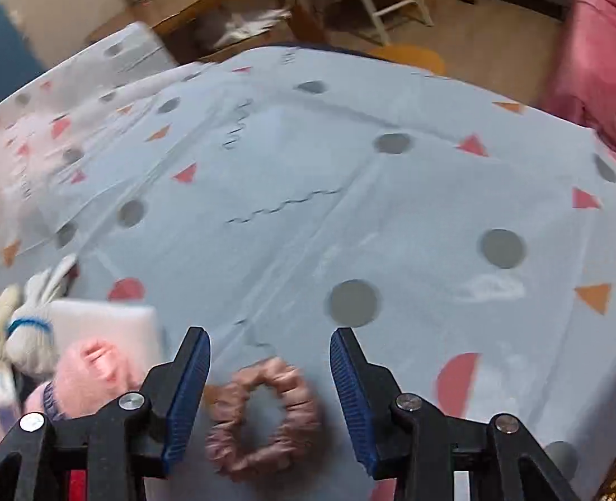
| pixel of the pink scrunchie | (263, 418) |
| pixel (368, 329) / pixel (466, 396) distance | 7.0 centimeters |
| pixel of the tablecloth | (417, 211) |
